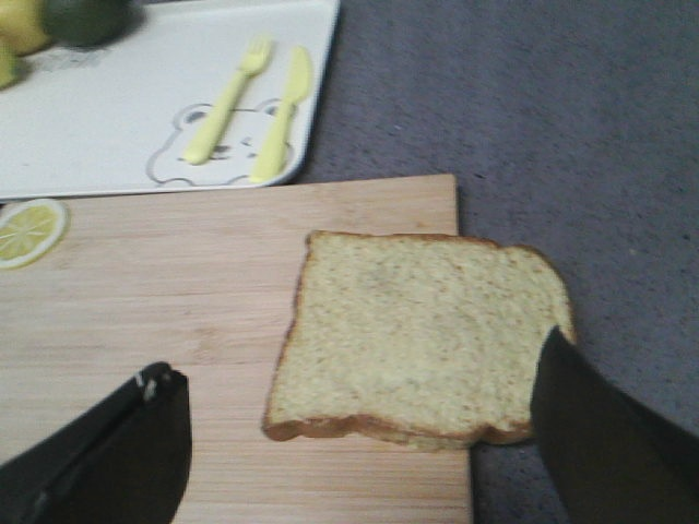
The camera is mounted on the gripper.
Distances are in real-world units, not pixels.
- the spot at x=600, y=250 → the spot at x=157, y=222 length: 0.282m
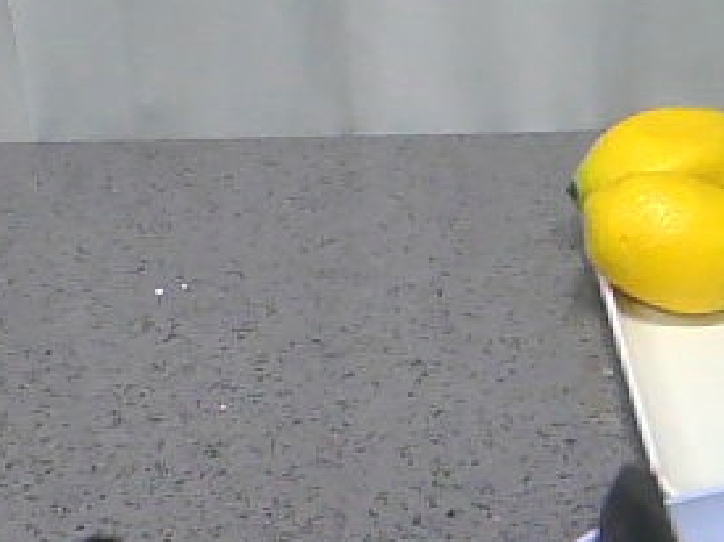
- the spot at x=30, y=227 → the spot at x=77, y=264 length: 0.054m
